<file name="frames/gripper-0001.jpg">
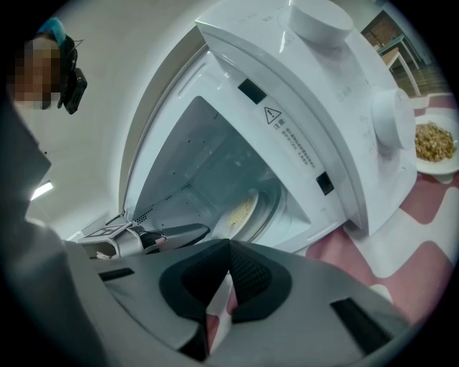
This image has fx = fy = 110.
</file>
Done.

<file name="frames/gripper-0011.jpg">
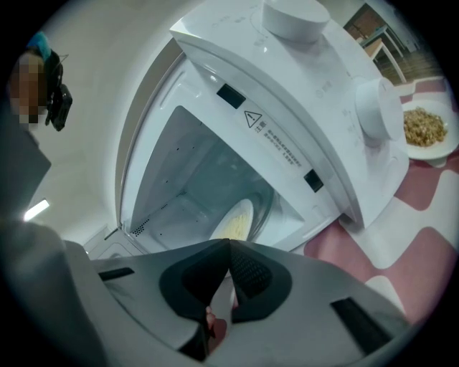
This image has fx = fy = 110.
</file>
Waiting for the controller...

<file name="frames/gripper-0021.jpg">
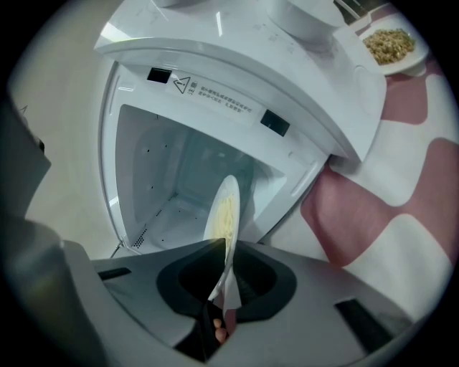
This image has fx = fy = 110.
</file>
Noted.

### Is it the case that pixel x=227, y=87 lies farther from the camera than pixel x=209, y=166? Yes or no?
no

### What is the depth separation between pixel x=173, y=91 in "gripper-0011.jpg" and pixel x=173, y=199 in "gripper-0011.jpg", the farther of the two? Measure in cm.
approx. 28 cm

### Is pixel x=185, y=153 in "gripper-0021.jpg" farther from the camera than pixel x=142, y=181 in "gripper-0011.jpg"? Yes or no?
yes

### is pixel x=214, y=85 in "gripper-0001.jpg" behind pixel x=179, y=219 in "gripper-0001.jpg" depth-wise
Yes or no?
no

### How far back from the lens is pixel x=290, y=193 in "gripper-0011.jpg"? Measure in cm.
approx. 9 cm

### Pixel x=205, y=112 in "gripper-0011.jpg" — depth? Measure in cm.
approx. 8 cm

